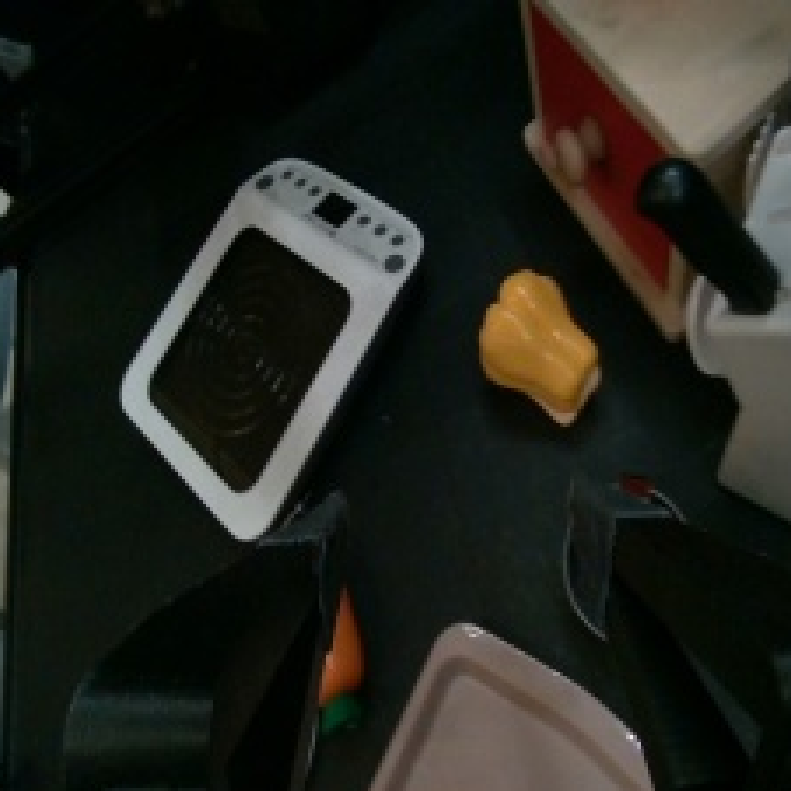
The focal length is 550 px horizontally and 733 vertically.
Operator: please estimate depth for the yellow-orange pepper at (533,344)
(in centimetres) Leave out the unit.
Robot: 28
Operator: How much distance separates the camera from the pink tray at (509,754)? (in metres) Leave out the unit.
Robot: 0.27
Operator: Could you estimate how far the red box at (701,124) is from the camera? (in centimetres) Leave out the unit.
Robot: 21
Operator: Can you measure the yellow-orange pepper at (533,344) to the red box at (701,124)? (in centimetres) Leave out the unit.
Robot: 10
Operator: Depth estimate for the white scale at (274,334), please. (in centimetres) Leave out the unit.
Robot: 35
